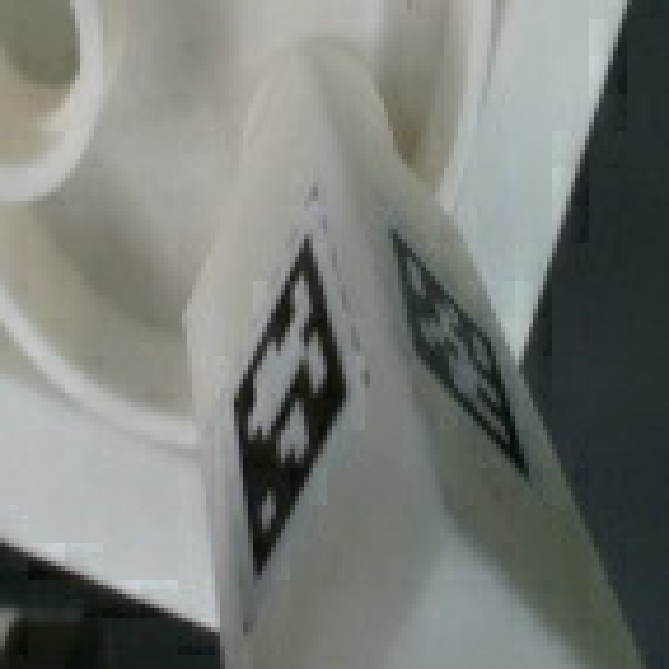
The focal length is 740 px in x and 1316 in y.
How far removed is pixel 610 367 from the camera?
0.601 ft

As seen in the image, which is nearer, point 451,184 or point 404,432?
point 404,432

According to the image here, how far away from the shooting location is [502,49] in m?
0.13

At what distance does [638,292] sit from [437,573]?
125mm

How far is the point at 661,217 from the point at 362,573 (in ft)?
0.40

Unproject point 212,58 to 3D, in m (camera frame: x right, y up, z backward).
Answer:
(-0.025, 0.031, -0.149)

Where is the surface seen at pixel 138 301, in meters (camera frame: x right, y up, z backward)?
(-0.041, 0.004, -0.157)

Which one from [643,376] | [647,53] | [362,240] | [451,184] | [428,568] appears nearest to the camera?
[428,568]

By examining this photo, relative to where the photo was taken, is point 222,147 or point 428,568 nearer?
point 428,568

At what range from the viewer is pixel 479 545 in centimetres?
7.5

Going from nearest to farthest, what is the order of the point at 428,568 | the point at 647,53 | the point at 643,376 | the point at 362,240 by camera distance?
the point at 428,568, the point at 362,240, the point at 647,53, the point at 643,376

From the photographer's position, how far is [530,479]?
3.78 inches

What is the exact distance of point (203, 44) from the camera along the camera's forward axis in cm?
14.9

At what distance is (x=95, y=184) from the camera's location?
15.1cm

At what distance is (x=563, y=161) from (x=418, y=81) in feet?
0.10

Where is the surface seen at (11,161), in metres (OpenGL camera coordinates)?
(-0.057, 0.017, -0.133)

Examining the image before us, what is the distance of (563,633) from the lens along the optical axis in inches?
3.14

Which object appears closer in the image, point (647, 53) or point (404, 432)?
point (404, 432)

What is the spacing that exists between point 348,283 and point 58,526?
7.9cm

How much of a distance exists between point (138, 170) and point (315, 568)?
0.08 meters

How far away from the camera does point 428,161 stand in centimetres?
14.3

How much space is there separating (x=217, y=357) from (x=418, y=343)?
41 mm

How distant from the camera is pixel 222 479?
110 mm
